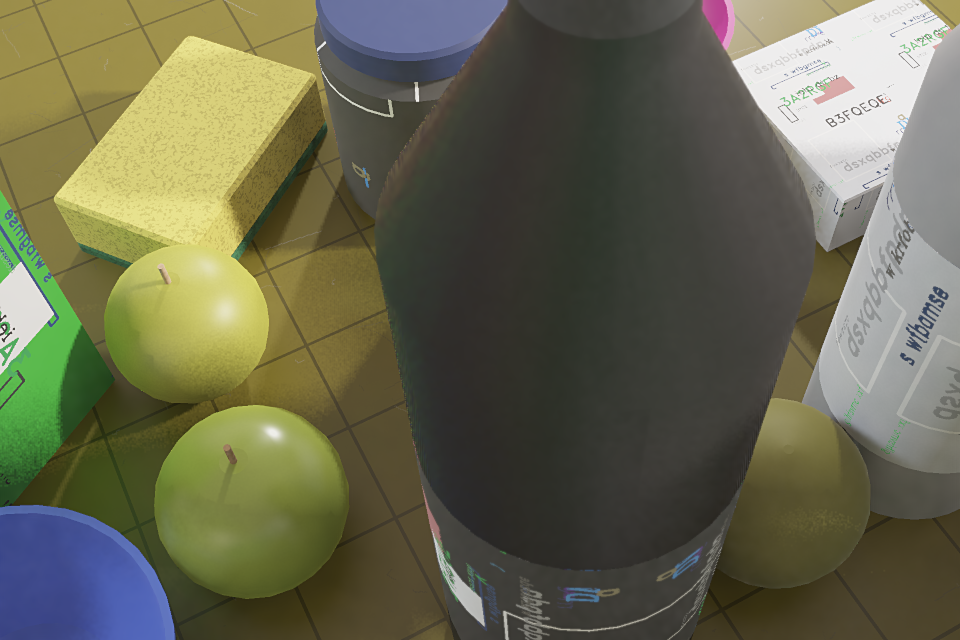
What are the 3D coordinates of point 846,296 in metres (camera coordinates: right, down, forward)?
(0.124, -0.008, 0.395)

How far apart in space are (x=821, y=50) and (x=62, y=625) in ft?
1.315

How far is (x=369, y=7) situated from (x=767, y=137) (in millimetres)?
271

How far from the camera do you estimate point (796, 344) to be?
487 millimetres

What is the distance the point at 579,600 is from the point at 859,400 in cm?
15.8

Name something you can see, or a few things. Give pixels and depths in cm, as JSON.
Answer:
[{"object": "sponge", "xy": [195, 156], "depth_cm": 50.9}]

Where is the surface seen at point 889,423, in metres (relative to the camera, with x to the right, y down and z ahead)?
(0.139, 0.035, 0.396)

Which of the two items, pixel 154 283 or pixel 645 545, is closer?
pixel 645 545

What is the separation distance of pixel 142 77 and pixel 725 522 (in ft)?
1.358

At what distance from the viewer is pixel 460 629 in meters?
0.373

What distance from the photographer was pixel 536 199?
0.193 m

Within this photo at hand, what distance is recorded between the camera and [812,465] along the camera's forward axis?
0.385 m

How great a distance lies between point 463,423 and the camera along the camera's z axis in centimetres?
23.3

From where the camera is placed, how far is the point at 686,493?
25.0 cm

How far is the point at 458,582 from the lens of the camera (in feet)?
1.077

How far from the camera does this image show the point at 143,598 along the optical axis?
16.16 inches

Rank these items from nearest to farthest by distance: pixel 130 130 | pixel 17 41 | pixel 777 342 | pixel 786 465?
pixel 777 342 → pixel 786 465 → pixel 130 130 → pixel 17 41
